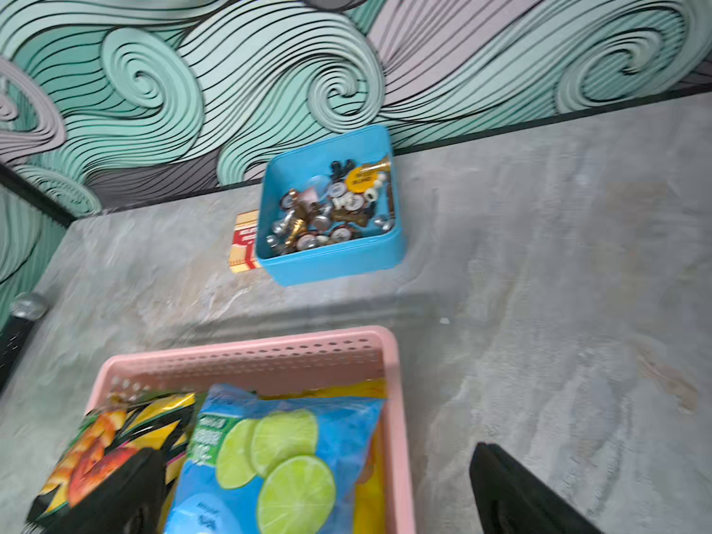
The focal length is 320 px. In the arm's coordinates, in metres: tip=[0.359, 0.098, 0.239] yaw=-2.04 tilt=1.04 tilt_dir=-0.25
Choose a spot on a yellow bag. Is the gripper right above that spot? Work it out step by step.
Yellow bag: pixel (370, 492)
Spot straight below the gripper: (389, 475)
Gap right in the image ≈ -0.020 m
Gap up in the image ≈ -0.010 m
Image right, in the arm's axes = (cos(yaw), sin(yaw)) = (cos(-2.04), sin(-2.04)) = (-0.452, -0.892)
Image up, in the arm's axes = (-sin(yaw), cos(yaw)) = (0.892, -0.452)
Move = gap right × image right + gap up × image up = -0.020 × (-0.452, -0.892) + (-0.010) × (0.892, -0.452) = (0.000, 0.022) m
Goal = tip + move = (0.359, 0.098) + (0.000, 0.022) = (0.359, 0.120) m
Distance to move = √(0.000² + 0.022²) = 0.022 m
Lined up (within 0.02 m)? 0.022 ≥ 0.02, so no
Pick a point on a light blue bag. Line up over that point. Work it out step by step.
Light blue bag: pixel (272, 483)
Spot straight below the gripper: (389, 475)
Gap right in the image ≈ -0.062 m
Gap up in the image ≈ -0.004 m
Image right, in the arm's axes = (cos(yaw), sin(yaw)) = (cos(-2.04), sin(-2.04)) = (-0.452, -0.892)
Image up, in the arm's axes = (-sin(yaw), cos(yaw)) = (0.892, -0.452)
Move = gap right × image right + gap up × image up = -0.062 × (-0.452, -0.892) + (-0.004) × (0.892, -0.452) = (0.024, 0.057) m
Goal = tip + move = (0.359, 0.098) + (0.024, 0.057) = (0.383, 0.155) m
Distance to move = √(0.024² + 0.057²) = 0.062 m
Already lined up (within 0.02 m)? 0.062 ≥ 0.02, so no
